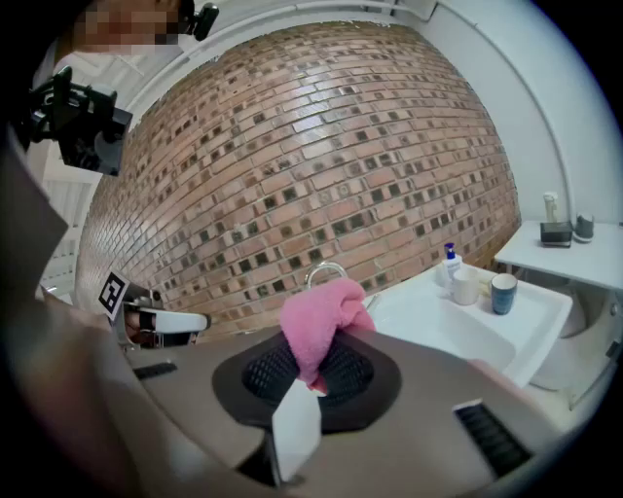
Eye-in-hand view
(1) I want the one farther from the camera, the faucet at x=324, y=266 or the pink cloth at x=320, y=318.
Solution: The faucet
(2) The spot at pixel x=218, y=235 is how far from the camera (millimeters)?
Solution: About 543 mm
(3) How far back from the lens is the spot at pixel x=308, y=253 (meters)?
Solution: About 0.535 m
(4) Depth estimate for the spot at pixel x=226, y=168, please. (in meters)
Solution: About 0.506 m
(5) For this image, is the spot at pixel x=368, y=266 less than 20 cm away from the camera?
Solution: No
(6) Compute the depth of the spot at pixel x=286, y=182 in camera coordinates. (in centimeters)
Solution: About 50.4 cm
